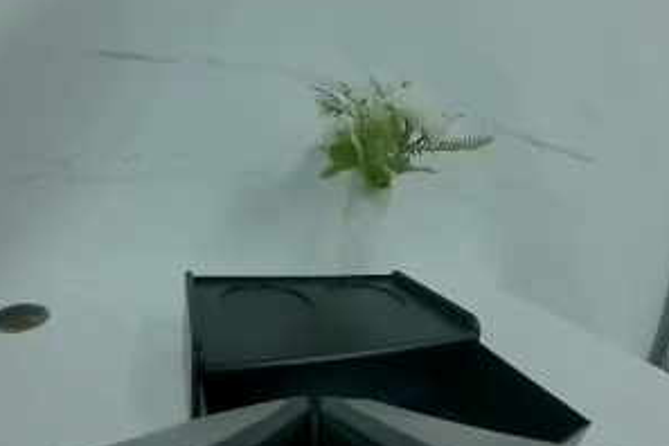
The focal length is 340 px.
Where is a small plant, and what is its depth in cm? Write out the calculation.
Location: (384, 129)
Endpoints: (401, 84), (406, 172)
Span in the image = sqrt((406 - 401)**2 + (172 - 84)**2) = 88 px
Physical span ~ 9.3 cm
Distance from the camera = focal length * physical span / span in the image = 340 * 9.3 / 88 = 35.9 cm
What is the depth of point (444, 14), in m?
0.450
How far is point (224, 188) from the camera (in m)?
0.413
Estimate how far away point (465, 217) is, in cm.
55.3
